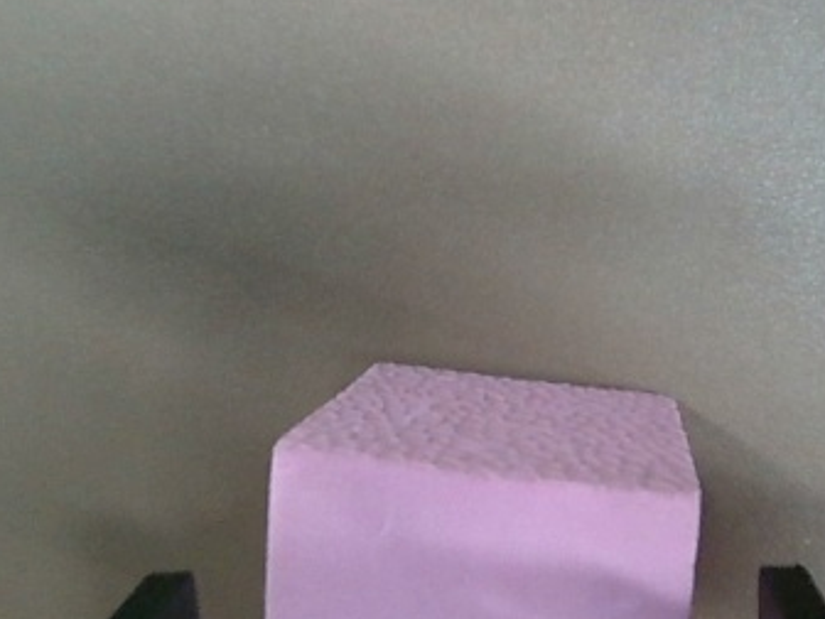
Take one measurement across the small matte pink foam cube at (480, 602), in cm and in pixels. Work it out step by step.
Actual span ≈ 5.4 cm
Edge pixels: (268, 592), (685, 612)
Span in the image = √((685 − 268)² + (612 − 592)²) = 417 px
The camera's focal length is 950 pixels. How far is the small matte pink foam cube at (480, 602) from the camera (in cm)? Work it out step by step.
Distance from the camera = focal length × actual span ÷ span in the image = 950 × 5.4 ÷ 417 = 12.3 cm
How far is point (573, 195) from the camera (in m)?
0.182
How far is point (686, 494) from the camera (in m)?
0.121
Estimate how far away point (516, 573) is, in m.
0.121
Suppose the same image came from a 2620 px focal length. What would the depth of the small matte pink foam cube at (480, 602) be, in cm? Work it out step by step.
Distance from the camera = focal length × actual span ÷ span in the image = 2620 × 5.4 ÷ 417 = 33.9 cm
